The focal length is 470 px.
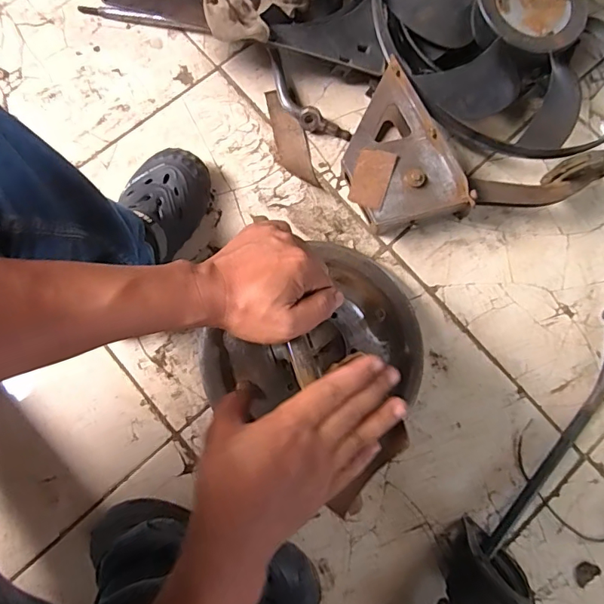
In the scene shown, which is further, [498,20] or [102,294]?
[498,20]

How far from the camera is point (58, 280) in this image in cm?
28.6

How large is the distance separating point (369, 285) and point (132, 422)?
0.374 metres

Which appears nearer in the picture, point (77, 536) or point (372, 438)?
point (372, 438)

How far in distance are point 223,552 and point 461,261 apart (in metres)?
0.550

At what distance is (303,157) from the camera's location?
2.339 ft

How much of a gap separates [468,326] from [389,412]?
38.1 centimetres

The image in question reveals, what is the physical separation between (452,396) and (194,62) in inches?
25.54

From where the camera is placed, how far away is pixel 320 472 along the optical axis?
330mm

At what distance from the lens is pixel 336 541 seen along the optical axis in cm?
64.3

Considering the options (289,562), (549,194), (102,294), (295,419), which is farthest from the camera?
(549,194)

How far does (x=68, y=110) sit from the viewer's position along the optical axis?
695 mm

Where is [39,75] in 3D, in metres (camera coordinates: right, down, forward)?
(-0.410, -0.356, 0.697)

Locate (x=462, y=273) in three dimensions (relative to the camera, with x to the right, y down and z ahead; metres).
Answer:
(0.241, -0.045, 0.702)

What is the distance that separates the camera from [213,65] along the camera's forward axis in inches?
28.54

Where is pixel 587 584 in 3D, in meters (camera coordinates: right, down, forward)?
(0.371, 0.364, 0.646)

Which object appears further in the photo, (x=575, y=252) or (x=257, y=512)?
(x=575, y=252)

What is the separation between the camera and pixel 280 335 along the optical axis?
33.9cm

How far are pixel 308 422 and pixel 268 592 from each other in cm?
35.7

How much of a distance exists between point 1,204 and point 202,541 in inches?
10.16

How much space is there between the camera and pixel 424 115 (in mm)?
643

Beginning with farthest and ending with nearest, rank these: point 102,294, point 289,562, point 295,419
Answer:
point 289,562
point 295,419
point 102,294

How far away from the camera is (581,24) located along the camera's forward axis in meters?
0.643
